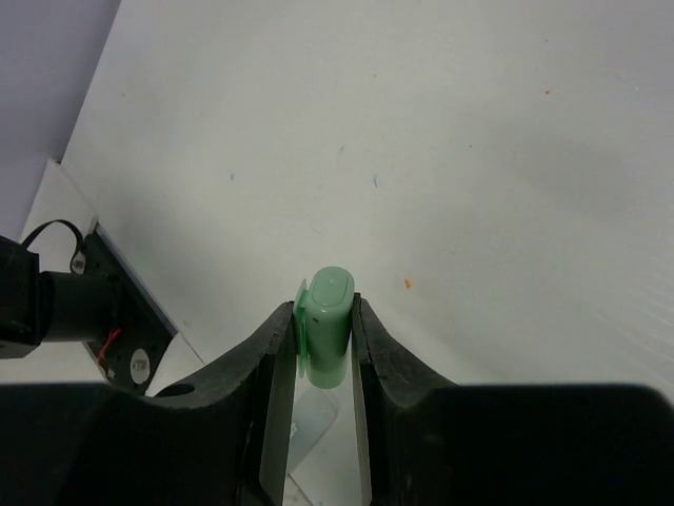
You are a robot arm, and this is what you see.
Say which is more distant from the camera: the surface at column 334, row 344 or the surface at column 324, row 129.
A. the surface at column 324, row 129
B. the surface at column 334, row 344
A.
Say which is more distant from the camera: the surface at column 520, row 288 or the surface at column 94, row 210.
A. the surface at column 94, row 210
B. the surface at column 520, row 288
A.
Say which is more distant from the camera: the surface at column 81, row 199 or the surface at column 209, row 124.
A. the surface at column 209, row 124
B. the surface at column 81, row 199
B.
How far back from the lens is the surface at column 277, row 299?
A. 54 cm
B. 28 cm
B.
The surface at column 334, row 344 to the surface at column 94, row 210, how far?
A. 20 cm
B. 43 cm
B.
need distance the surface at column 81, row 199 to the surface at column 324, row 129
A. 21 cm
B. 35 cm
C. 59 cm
B.
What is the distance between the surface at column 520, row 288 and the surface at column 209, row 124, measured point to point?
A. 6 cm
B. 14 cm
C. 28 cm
C.
